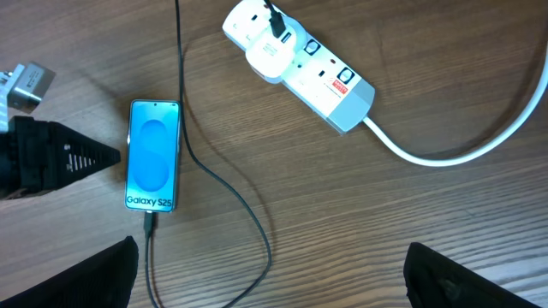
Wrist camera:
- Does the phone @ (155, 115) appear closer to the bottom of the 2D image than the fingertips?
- No.
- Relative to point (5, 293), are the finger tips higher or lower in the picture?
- Higher.
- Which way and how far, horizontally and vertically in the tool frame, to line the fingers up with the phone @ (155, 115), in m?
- 0.154m left, 0.034m down.
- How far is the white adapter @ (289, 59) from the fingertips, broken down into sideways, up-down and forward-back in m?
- 0.019m right, 0.038m up, 0.248m forward.
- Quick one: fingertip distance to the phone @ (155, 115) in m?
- 0.320m.
